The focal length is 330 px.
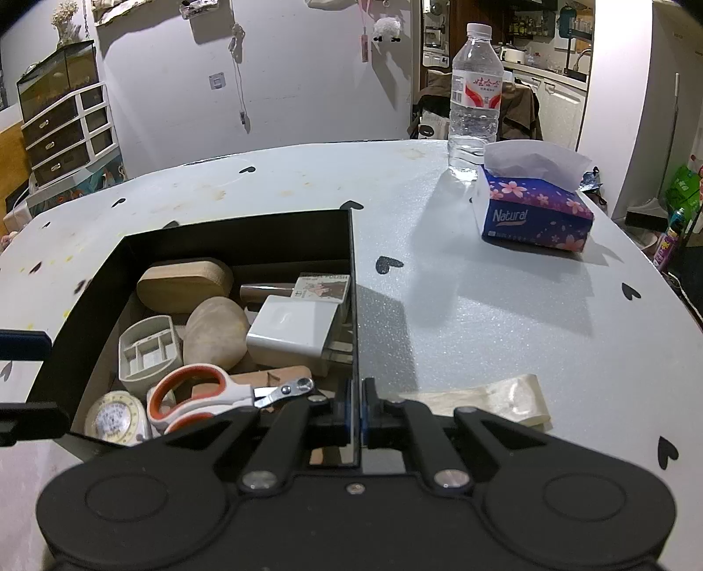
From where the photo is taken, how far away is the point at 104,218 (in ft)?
1.364

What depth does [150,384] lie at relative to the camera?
6.90 inches

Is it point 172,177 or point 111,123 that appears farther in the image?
point 111,123

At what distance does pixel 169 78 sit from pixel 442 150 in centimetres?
99.5

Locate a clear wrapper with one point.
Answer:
(491,400)

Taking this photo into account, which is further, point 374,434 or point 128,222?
point 128,222

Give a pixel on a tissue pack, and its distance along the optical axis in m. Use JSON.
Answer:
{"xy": [531, 215], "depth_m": 0.274}

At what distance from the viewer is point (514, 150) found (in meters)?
0.267

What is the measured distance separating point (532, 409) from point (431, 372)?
2.75 inches

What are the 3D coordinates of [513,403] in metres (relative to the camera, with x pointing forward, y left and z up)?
(0.175, -0.093, -0.059)

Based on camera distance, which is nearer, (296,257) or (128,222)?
(296,257)

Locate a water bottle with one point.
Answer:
(475, 92)

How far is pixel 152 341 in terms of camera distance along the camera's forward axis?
203 mm

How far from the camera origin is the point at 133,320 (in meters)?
0.232

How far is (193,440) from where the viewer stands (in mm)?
69

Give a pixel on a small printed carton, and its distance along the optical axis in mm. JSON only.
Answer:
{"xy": [323, 287], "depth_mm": 231}

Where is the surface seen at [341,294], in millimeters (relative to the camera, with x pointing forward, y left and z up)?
(225, 11, 7)

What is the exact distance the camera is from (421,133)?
3.260 ft

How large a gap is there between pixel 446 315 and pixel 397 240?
0.104m

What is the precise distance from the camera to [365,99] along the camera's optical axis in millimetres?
949

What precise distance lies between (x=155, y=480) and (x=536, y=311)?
0.869 feet
